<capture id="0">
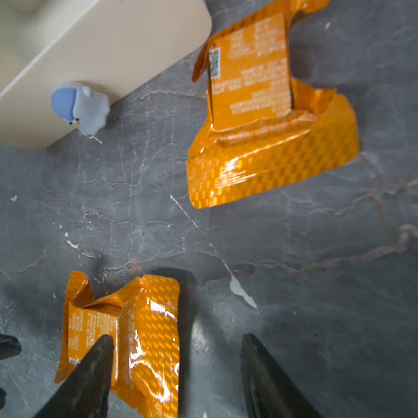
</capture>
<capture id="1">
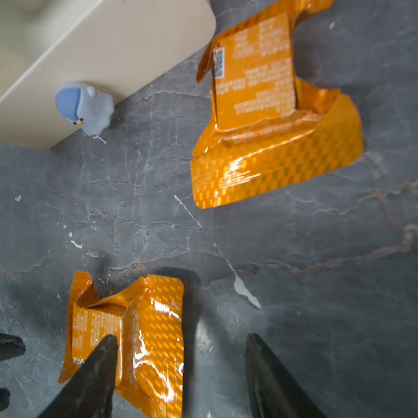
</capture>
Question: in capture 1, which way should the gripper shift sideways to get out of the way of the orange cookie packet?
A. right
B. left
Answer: B

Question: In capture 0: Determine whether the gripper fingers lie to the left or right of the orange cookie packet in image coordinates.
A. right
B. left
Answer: B

